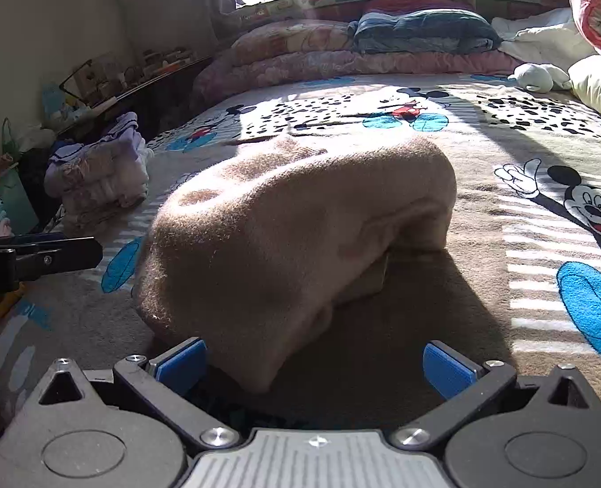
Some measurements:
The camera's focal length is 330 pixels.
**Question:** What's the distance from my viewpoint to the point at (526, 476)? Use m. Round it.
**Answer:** 0.03 m

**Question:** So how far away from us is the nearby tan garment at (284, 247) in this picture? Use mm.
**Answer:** 212 mm

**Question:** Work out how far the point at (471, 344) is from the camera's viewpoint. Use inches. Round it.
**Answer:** 9 in

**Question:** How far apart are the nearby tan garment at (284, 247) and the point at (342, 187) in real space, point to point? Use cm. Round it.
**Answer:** 7 cm

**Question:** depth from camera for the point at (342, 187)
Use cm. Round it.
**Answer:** 24 cm

